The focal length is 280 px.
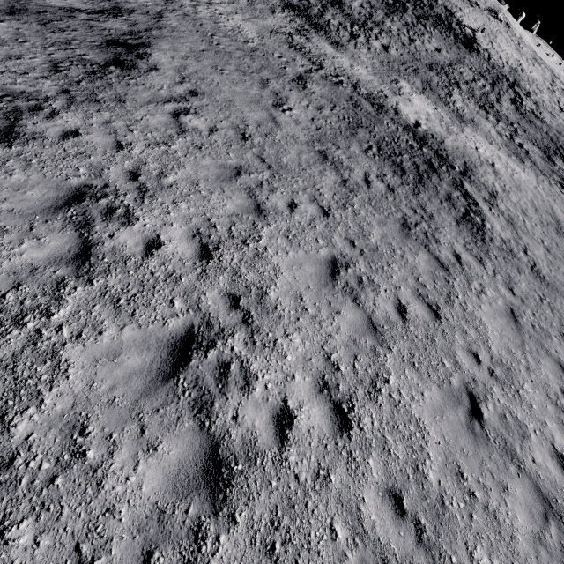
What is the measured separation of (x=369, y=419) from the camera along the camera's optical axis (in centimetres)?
484

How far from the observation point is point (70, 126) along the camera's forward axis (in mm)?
7145

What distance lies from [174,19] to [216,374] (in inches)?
730

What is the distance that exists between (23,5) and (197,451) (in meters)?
16.5

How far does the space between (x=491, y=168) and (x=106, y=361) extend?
20344 mm

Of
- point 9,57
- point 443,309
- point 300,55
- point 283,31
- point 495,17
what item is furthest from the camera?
point 495,17

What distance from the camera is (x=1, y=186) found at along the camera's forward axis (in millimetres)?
5367

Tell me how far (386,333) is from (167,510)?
4.92 meters

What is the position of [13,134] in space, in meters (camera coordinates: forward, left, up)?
(6.32, 6.02, 3.31)

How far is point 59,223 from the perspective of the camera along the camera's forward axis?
5.27 metres

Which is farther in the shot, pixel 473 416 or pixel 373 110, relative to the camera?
pixel 373 110

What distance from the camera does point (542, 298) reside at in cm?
964

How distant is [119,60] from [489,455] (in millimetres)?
15635

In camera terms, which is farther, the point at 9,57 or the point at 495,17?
the point at 495,17

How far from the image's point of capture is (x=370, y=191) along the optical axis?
1028 cm

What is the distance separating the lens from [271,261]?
649 cm

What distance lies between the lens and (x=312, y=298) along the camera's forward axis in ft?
20.3

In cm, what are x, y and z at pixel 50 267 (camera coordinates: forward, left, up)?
(469, 385, 24)

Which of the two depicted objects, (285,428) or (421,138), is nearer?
(285,428)

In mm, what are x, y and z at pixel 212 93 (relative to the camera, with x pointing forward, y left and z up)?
(10961, 2689, 7313)

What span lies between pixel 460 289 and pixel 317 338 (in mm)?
5328

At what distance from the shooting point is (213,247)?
20.2ft

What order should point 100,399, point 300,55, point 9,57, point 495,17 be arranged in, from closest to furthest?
point 100,399 < point 9,57 < point 300,55 < point 495,17
